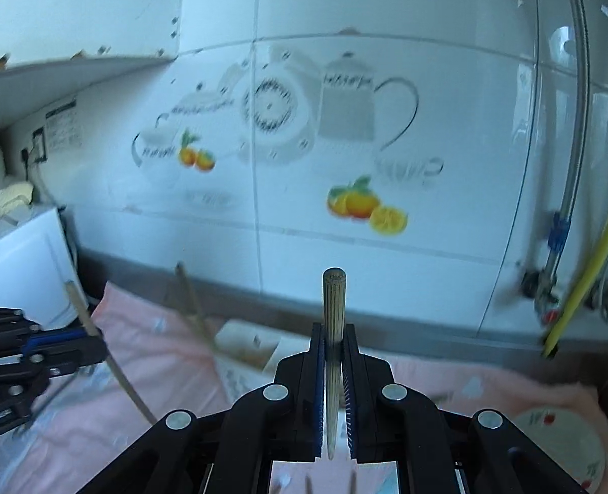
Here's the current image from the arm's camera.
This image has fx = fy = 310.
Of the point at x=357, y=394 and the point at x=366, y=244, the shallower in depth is the point at x=357, y=394.
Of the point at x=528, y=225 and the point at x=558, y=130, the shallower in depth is the point at x=558, y=130.
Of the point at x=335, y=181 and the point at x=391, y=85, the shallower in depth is the point at x=391, y=85.
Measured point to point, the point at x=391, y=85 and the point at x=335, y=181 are 131 millimetres apart.
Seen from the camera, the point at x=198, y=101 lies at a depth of 372 millimetres.
